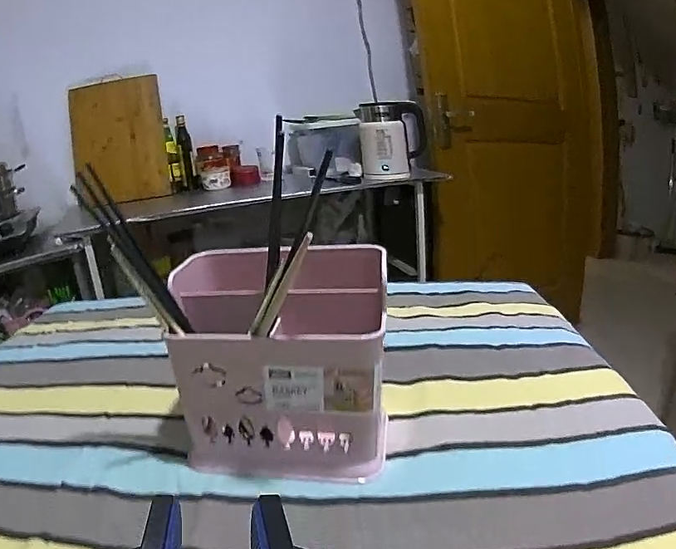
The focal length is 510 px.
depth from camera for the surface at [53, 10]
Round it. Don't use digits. Five feet
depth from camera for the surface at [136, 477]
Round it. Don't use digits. One foot
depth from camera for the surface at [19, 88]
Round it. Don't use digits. Five feet
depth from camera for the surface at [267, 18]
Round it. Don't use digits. Six feet
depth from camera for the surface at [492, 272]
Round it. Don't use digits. Six feet
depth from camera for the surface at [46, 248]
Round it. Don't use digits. Four feet
